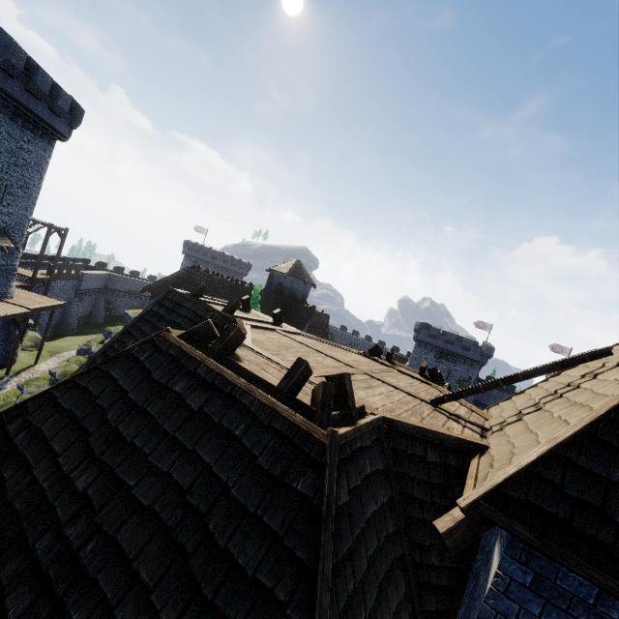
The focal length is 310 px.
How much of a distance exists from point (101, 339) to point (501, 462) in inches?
1346

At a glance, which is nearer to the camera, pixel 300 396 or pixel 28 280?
pixel 300 396

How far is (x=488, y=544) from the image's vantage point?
4137 mm

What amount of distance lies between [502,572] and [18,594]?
4505 mm

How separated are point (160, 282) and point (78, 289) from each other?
25.7 m

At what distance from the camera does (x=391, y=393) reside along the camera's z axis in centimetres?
626

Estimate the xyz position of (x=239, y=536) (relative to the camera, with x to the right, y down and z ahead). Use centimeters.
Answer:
(-59, 191, 261)

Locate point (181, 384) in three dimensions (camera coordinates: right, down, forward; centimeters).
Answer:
(-157, 92, 380)

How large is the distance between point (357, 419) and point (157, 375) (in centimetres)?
259

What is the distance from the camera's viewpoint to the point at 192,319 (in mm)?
8227

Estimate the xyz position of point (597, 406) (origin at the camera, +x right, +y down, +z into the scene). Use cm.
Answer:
(322, 109, 347)

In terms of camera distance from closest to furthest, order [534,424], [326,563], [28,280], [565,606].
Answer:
[326,563] < [565,606] < [534,424] < [28,280]

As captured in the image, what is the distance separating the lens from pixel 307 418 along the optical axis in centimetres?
329

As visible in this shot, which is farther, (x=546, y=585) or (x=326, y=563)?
(x=546, y=585)

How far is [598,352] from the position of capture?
5141mm

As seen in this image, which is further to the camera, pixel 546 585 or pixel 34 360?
pixel 34 360

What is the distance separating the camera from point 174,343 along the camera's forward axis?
13.9 feet

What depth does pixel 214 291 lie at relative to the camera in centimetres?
2691

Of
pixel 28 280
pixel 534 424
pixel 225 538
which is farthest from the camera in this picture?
pixel 28 280

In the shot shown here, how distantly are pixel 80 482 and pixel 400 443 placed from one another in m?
3.78

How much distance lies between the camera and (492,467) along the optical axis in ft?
11.7

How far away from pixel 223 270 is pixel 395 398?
214ft

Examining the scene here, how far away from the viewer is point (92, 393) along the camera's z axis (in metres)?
4.04
